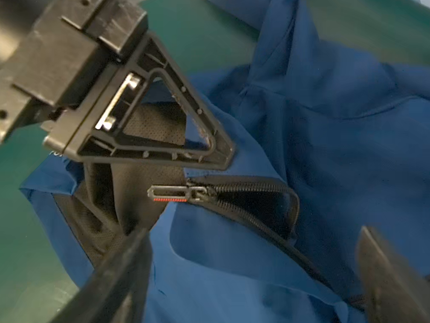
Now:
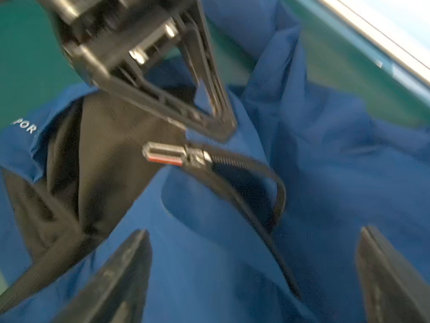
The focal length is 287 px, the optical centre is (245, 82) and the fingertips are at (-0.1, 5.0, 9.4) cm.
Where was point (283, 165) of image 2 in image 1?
[296, 142]
